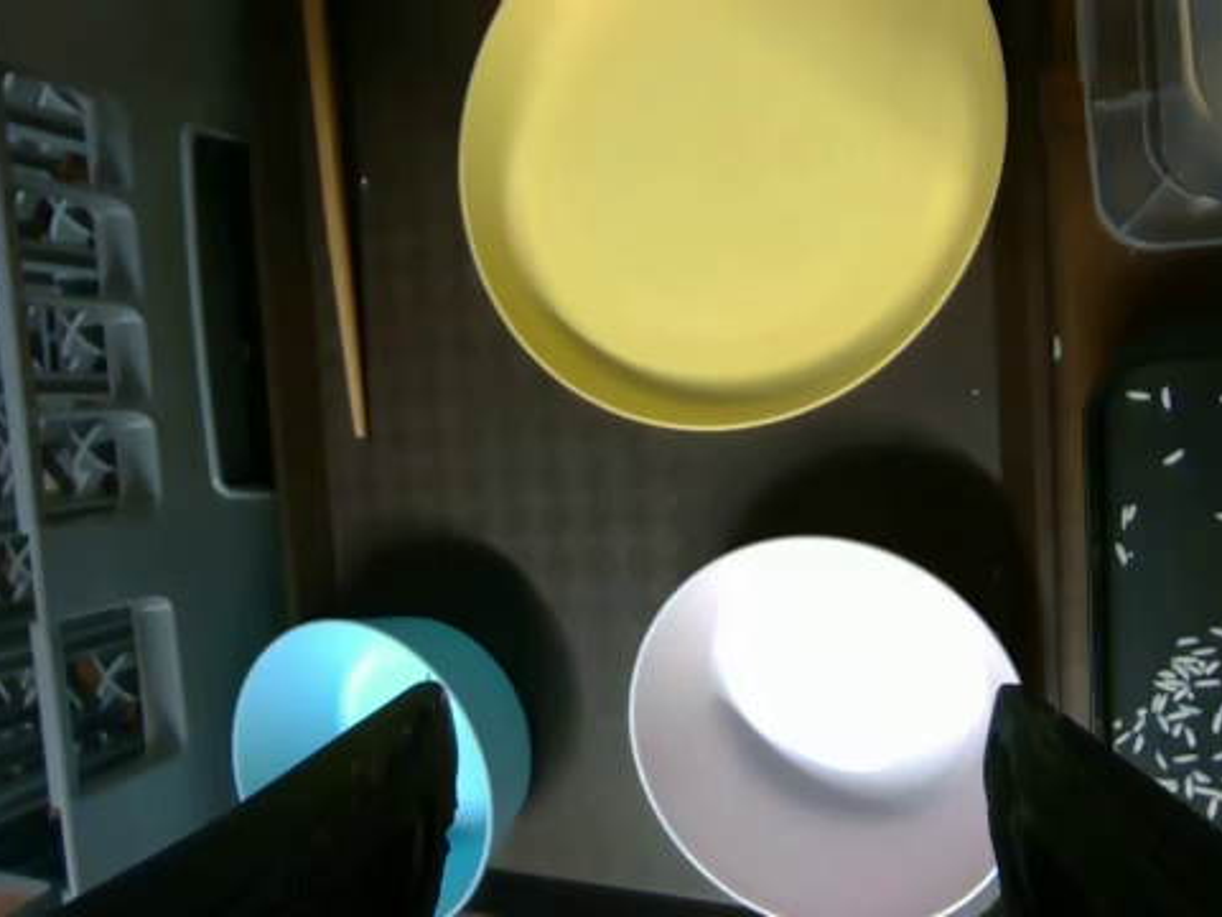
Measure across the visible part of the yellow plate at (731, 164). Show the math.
Physical size ≈ 17.9 cm
Edges: (467, 215), (986, 215)
Size in the image = 986 − 467 = 519 px
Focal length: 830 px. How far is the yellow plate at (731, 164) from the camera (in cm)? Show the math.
Depth = focal length × physical size ÷ size in the image = 830 × 17.9 ÷ 519 = 28.6 cm
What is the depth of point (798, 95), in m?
0.271
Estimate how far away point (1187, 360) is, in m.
0.242
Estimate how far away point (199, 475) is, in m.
0.325
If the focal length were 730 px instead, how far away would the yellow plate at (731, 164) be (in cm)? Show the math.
Depth = focal length × physical size ÷ size in the image = 730 × 17.9 ÷ 519 = 25.2 cm
